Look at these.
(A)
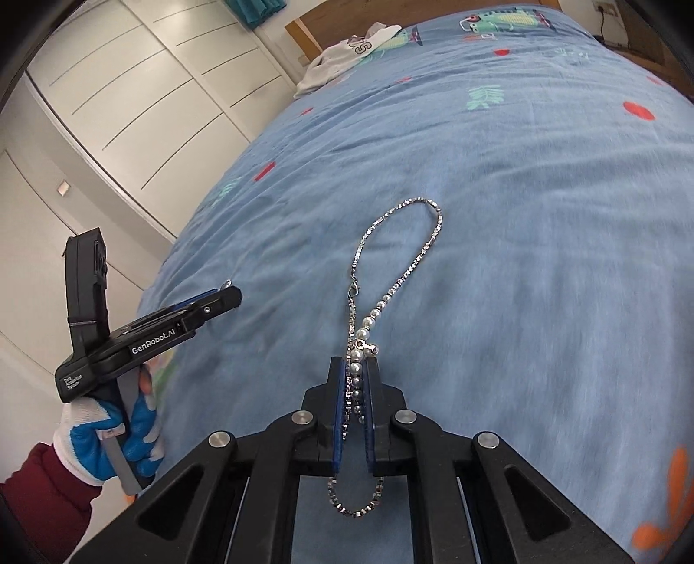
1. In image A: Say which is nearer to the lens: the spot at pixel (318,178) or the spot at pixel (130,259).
The spot at pixel (318,178)
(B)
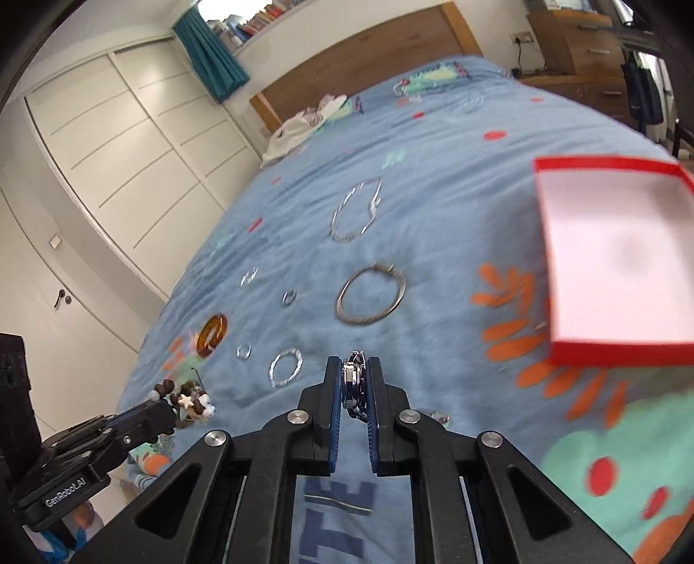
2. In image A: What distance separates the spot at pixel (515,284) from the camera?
0.105 m
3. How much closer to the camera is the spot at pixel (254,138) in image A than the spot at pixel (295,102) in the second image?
0.199 m
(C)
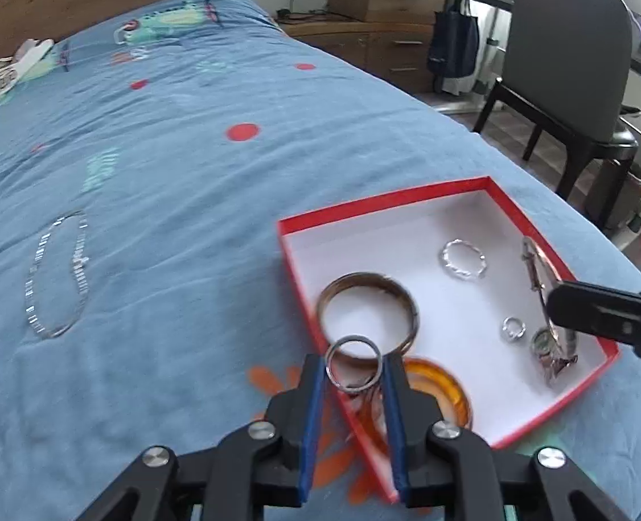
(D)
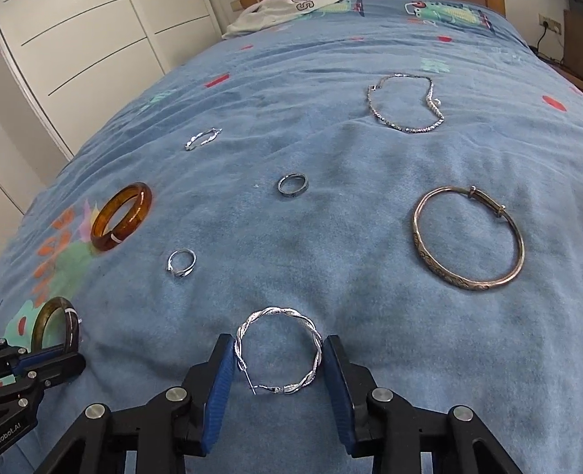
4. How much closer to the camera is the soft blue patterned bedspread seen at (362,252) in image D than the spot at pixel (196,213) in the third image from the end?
1.176 m
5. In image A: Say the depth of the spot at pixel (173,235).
0.968 m
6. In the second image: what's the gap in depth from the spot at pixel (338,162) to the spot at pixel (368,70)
0.602 m
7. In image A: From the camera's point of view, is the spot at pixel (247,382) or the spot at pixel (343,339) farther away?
The spot at pixel (247,382)
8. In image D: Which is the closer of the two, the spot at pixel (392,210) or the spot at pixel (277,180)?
The spot at pixel (392,210)
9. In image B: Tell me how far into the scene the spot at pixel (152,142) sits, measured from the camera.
1.023 m
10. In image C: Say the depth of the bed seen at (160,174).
0.368 m
